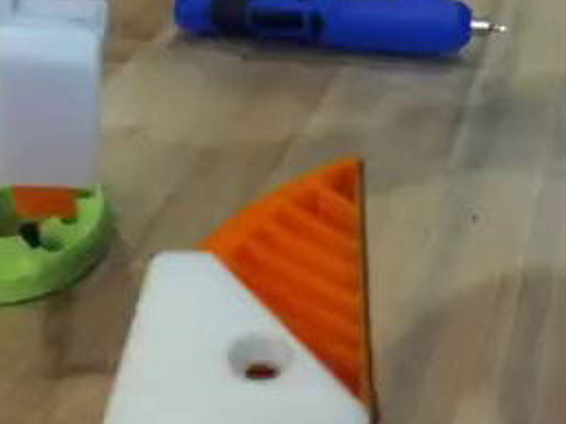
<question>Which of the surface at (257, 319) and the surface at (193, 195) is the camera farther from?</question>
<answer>surface at (193, 195)</answer>
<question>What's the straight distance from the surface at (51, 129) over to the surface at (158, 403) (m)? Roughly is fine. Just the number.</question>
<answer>0.19</answer>
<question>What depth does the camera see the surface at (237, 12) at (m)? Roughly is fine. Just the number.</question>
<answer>0.55</answer>
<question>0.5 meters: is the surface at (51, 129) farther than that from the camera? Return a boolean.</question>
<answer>False</answer>
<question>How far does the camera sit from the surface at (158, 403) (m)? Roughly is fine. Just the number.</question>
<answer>0.13</answer>
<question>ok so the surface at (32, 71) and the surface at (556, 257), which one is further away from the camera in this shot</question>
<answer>surface at (556, 257)</answer>
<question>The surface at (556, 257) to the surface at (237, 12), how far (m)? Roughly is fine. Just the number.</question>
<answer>0.28</answer>
